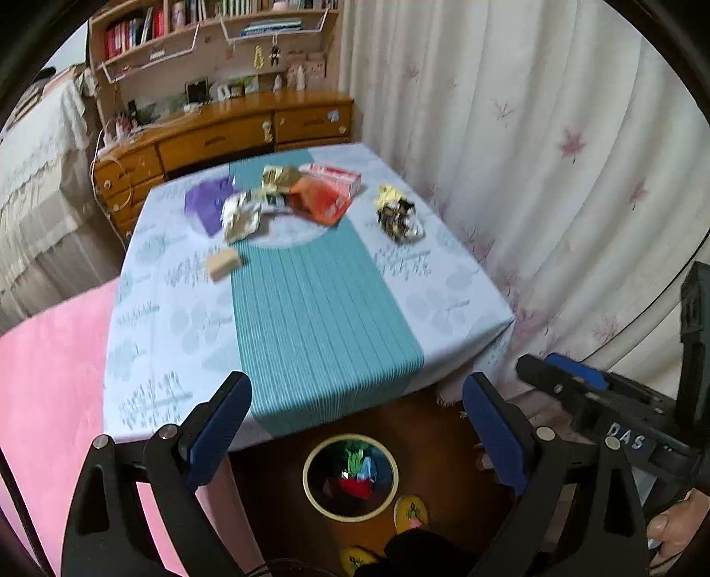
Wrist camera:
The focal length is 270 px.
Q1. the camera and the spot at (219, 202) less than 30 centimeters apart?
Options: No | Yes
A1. No

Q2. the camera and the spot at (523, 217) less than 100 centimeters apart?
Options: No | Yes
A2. Yes

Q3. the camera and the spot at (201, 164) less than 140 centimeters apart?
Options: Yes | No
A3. Yes

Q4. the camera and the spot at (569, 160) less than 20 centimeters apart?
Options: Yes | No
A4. No

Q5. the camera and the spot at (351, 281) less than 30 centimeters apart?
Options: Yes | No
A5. No

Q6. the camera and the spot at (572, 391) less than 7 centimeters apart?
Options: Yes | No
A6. No

